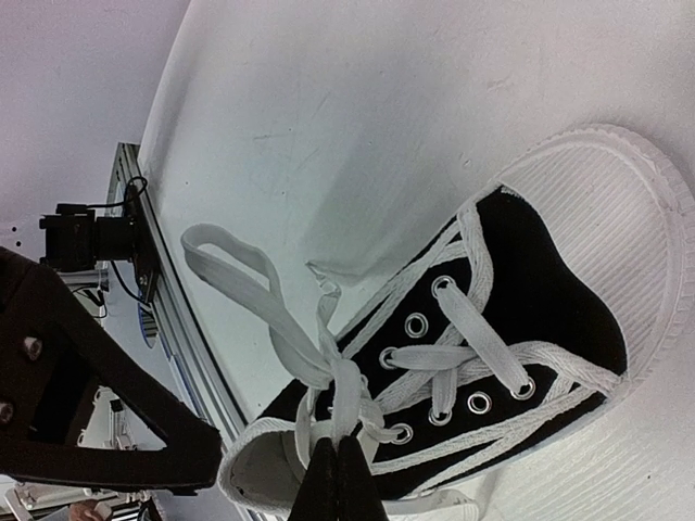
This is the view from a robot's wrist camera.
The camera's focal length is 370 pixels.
how far away is pixel x=542, y=75 from the camera in this shot
[cm] No need to be exact. Answer: 13
how far away is pixel x=310, y=277 from the camera in this shot
[cm] No need to be exact. Answer: 24
how far away is pixel x=432, y=106 from the camera in this shot
[cm] No need to be exact. Answer: 17
how far away is pixel x=276, y=486 from the camera in this shot
[cm] No need to be exact. Answer: 18
how far away is pixel x=130, y=15 from the camera in this shot
[cm] No need to be exact. Answer: 40
how far away is pixel x=79, y=420 from the camera in this shot
[cm] No need to be exact. Answer: 11
How far from the camera would you say pixel x=266, y=338 is? [cm] No need to be exact. Answer: 28
